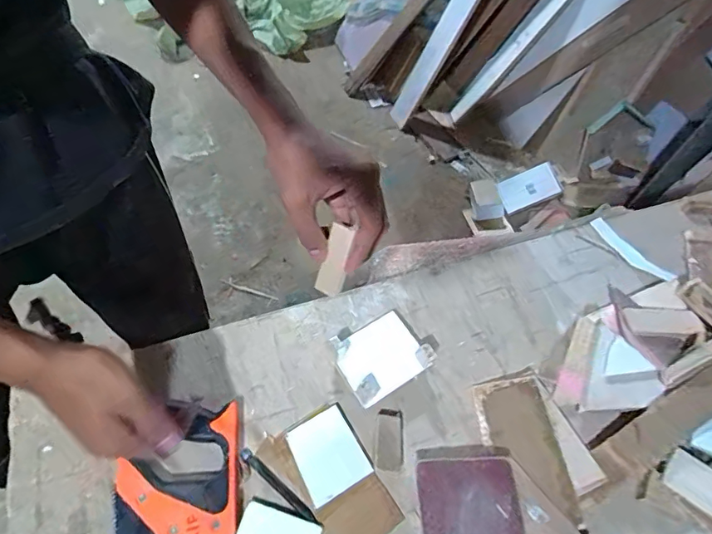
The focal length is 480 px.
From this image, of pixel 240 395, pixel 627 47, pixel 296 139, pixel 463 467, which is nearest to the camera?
pixel 296 139

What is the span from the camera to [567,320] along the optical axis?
579 millimetres

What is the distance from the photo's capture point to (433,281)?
0.595 metres

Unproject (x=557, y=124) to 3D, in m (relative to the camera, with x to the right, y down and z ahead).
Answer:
(0.626, -0.448, 1.508)

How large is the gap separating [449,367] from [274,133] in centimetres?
31.8

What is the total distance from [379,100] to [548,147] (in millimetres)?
624

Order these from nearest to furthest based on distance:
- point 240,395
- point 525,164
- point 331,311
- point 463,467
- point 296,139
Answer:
point 296,139, point 463,467, point 240,395, point 331,311, point 525,164

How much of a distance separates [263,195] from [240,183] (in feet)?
0.299

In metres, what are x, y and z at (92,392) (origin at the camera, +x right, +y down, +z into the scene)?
(-0.199, 0.095, 0.353)

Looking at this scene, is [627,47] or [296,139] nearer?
[296,139]

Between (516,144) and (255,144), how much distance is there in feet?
2.980

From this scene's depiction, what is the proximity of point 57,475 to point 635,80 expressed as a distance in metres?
1.530

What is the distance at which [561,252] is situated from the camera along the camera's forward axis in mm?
627

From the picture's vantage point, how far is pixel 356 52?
70.75 inches

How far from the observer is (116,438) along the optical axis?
0.365 meters

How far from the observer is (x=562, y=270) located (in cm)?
61.7

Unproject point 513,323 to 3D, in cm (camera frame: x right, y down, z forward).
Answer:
(18.6, 6.7, 57.7)

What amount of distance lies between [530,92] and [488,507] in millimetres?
1489

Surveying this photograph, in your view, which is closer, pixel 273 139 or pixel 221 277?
pixel 273 139

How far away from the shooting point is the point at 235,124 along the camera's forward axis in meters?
1.672

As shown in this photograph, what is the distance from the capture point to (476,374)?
0.534 m

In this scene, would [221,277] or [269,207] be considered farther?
[269,207]

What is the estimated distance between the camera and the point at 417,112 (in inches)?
68.24
